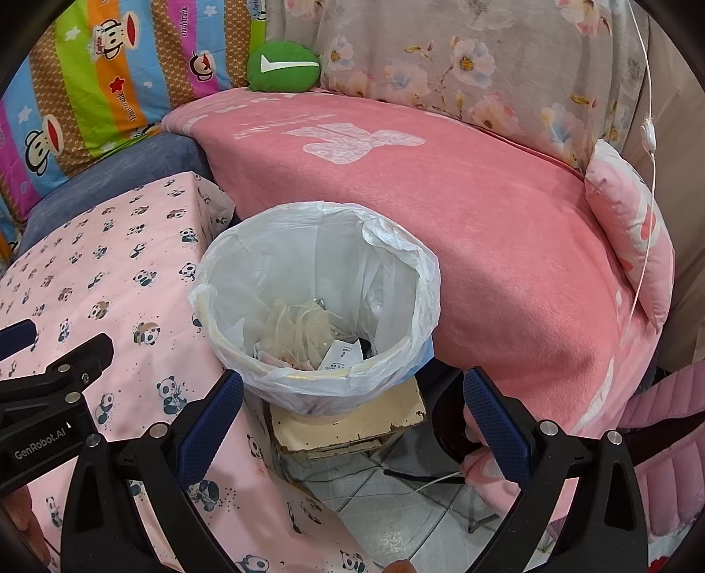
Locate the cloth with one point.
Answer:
(109, 273)

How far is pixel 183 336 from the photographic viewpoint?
0.726 feet

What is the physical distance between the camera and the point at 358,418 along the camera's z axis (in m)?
0.427

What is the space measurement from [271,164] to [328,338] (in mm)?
323

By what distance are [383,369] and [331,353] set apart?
0.680 ft

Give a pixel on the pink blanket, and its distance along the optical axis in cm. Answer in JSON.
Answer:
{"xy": [484, 220], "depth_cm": 33.6}

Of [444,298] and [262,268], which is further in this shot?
[262,268]

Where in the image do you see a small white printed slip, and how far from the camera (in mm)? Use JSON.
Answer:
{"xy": [343, 354], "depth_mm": 396}

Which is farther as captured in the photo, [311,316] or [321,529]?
[311,316]

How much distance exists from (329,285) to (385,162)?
0.752ft

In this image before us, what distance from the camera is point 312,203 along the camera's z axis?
349 millimetres

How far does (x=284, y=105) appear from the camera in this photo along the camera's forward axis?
28.47 inches

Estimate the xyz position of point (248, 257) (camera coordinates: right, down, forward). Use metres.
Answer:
(-0.139, -0.052, 0.338)

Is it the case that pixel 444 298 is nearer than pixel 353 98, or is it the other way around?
pixel 444 298

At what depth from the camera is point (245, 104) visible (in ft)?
2.384

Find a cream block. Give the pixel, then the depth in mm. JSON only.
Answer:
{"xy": [347, 423], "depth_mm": 420}

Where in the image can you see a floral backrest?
[462,61]

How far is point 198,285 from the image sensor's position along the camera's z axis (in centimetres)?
24.2

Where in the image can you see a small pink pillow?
(629, 225)

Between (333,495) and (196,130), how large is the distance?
123.0 cm

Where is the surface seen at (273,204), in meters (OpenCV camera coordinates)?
(-0.157, -0.179, 0.496)

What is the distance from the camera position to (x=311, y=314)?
42.5cm

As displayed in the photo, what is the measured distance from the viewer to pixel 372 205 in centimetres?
34.9
